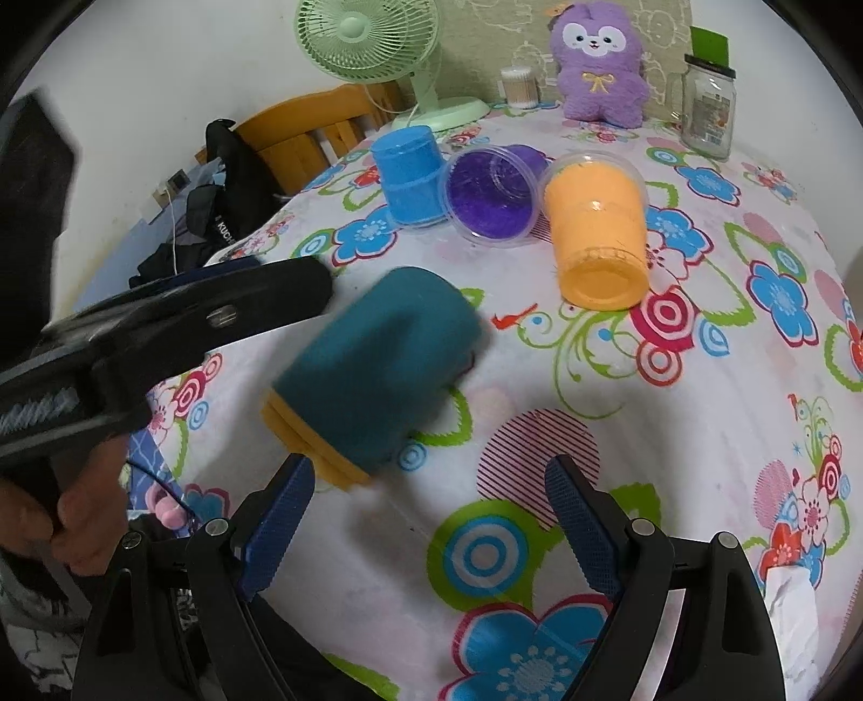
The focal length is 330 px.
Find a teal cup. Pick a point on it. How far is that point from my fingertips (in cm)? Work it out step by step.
Where the fingertips would meet: at (432, 460), depth ≈ 12.9 cm
Teal cup: at (372, 367), depth ≈ 14.4 cm
Ahead = object depth - fingertip depth = 14.4 - 12.9 = 1.5 cm
Right of the fingertips ≈ -2.6 cm
Down from the fingertips ≈ -3.7 cm
Total distance = √(ahead² + right² + down²) = √(1.5² + (-2.6)² + (-3.7)²) = 4.8 cm
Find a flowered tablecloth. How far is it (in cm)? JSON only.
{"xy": [673, 431], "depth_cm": 13.3}
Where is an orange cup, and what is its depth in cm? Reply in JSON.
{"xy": [596, 237], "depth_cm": 14.4}
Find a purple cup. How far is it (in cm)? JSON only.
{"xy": [494, 194], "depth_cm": 24.7}
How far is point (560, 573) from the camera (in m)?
0.12
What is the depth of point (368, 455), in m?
0.14
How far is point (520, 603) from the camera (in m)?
0.12
